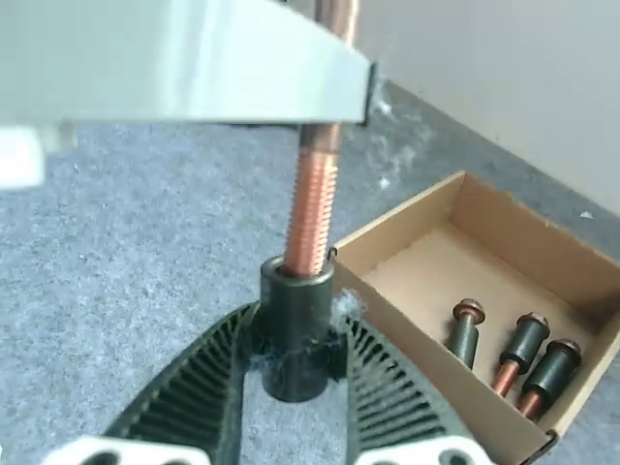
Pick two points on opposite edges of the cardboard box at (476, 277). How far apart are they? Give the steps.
Actual size ≈ 15.6 cm
Edges: (407, 201), (587, 398)
Size in pixels = √((587 − 407)² + (398 − 201)²) = 267 px
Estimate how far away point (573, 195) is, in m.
0.441
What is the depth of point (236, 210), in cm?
35.8
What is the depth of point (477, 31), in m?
0.472
